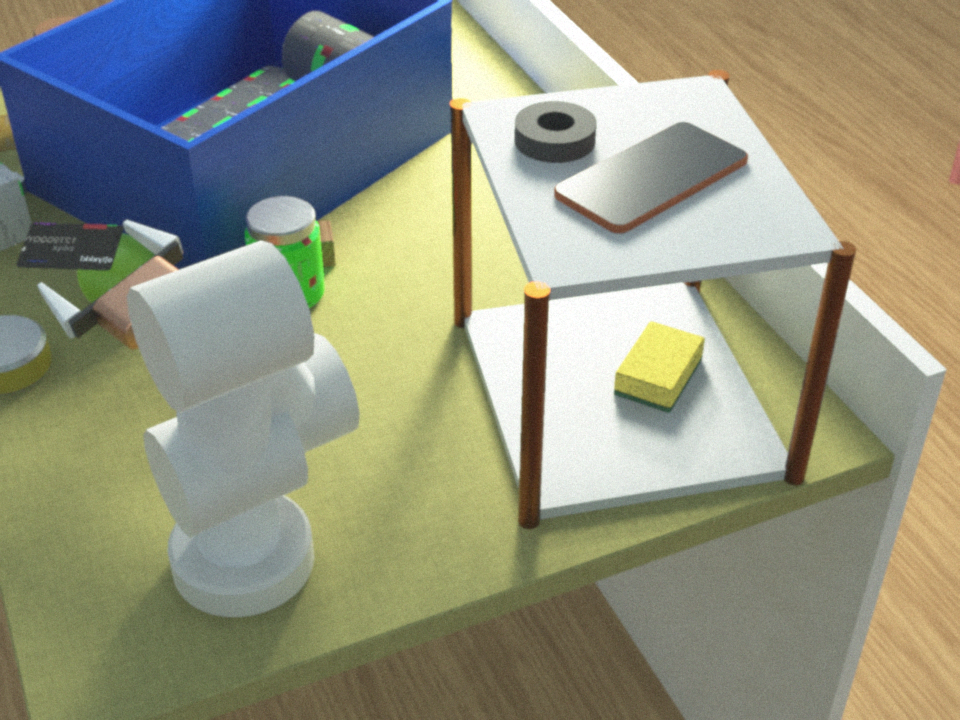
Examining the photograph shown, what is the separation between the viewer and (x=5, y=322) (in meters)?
1.293

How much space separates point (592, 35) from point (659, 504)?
2.368 metres

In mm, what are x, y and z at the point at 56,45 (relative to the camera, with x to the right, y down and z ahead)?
(-462, -343, 1466)

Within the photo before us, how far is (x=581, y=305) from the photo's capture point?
135.0 centimetres

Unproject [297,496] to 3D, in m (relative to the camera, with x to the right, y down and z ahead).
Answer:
(-0.158, 0.119, 1.167)

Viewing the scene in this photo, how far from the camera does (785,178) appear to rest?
1.095 metres

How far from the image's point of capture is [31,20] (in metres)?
3.395

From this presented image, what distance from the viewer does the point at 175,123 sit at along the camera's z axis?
1.553 metres

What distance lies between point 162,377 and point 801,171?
2205mm

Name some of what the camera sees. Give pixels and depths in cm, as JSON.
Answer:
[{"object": "phone", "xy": [650, 177], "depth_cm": 108.1}]

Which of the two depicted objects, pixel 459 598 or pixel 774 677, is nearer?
pixel 459 598

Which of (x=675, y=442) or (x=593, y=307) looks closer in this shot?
(x=675, y=442)

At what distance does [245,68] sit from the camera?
171.6 centimetres

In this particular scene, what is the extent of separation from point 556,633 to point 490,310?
748 millimetres

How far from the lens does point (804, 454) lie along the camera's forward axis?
115.2cm

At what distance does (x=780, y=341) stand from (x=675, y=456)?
8.40 inches

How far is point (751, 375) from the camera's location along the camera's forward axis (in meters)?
1.288

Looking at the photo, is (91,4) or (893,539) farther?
(91,4)
